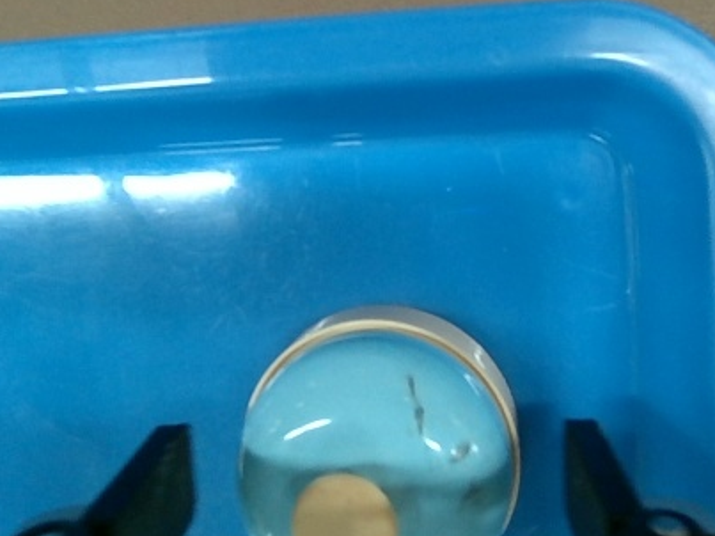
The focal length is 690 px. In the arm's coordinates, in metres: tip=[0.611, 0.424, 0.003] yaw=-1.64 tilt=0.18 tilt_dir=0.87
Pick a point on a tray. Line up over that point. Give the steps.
Tray: at (102, 222)
Going straight down, the gripper lands at: (377, 439)
Error right in the image ≈ -0.071 m
Error up in the image ≈ 0.052 m
Image right, in the arm's axes = (cos(yaw), sin(yaw)) = (cos(-1.64), sin(-1.64)) = (-0.069, -0.998)
Image up, in the arm's axes = (-sin(yaw), cos(yaw)) = (0.998, -0.069)
Move = error right × image right + error up × image up = -0.071 × (-0.069, -0.998) + 0.052 × (0.998, -0.069) = (0.057, 0.067) m
Goal = tip + move = (0.611, 0.424) + (0.057, 0.067) = (0.668, 0.491) m
Length of the move = √(0.057² + 0.067²) = 0.088 m
Lined up before moving (within 0.02 m)? 0.088 ≥ 0.02, so no
